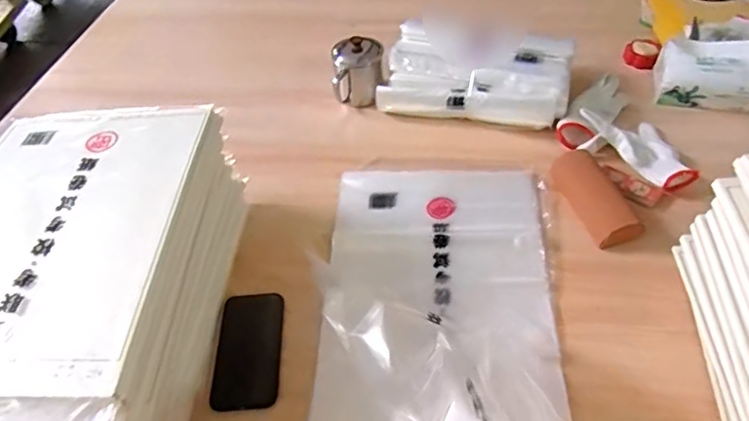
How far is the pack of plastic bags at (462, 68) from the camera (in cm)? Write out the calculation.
Opposite edges: (387, 61), (570, 81)
True size across the view ~ 31.3 cm
Size in the image = sqrt((570 - 387)**2 + (81 - 61)**2) = 184 px
Focal length ~ 550 px
Distance from the camera = focal length * true size / size in the image = 550 * 31.3 / 184 = 93.6 cm
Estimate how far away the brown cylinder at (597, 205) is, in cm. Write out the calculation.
Opposite edges: (561, 154), (626, 241)
True size across the view ~ 15.5 cm
Size in the image = sqrt((626 - 561)**2 + (241 - 154)**2) = 109 px
Distance from the camera = focal length * true size / size in the image = 550 * 15.5 / 109 = 78.2 cm
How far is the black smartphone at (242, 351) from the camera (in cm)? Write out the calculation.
Opposite edges: (252, 294), (243, 410)
True size across the view ~ 14.4 cm
Size in the image = sqrt((252 - 243)**2 + (410 - 294)**2) = 116 px
Distance from the camera = focal length * true size / size in the image = 550 * 14.4 / 116 = 68.3 cm
